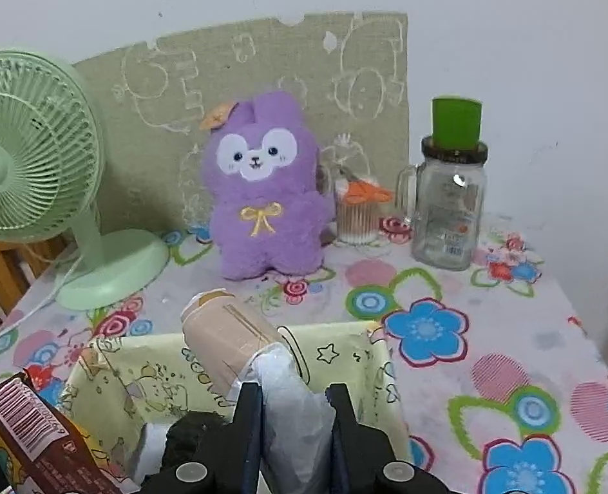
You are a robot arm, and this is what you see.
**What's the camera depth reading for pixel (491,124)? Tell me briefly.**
Around 48.1 centimetres.

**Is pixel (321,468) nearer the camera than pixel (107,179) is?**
yes

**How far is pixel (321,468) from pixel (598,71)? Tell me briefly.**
My estimate is 62.1 centimetres.

